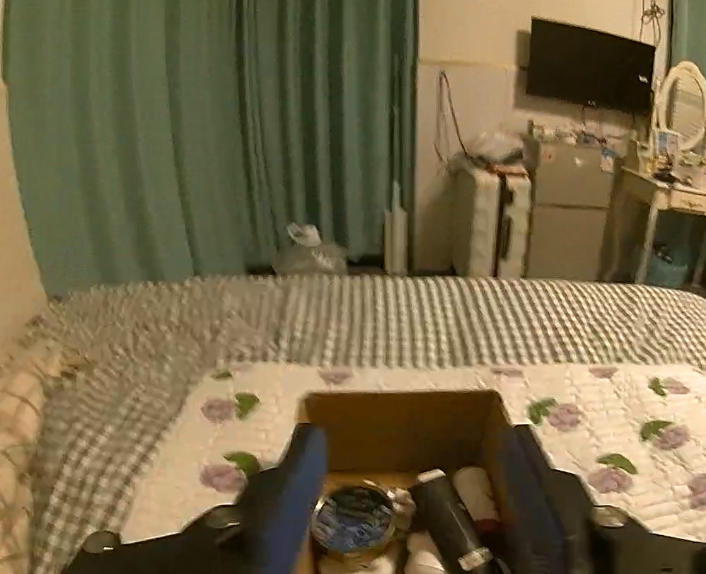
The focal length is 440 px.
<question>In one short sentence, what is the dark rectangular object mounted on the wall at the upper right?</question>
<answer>It is a flat-screen television.</answer>
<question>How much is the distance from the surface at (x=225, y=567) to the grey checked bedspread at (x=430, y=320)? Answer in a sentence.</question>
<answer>It comes to 24.4 inches.</answer>
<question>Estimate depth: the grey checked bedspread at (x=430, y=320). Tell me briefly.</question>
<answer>Estimated at 26.4 inches.</answer>
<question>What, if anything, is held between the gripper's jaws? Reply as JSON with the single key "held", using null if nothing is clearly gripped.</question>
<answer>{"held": null}</answer>
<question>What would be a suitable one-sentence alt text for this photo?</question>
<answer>A gripper reaches over an open cardboard box of small items on a bed, in a room with green curtains.</answer>
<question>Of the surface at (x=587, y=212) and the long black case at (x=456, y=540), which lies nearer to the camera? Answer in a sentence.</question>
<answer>It's the long black case at (x=456, y=540).</answer>
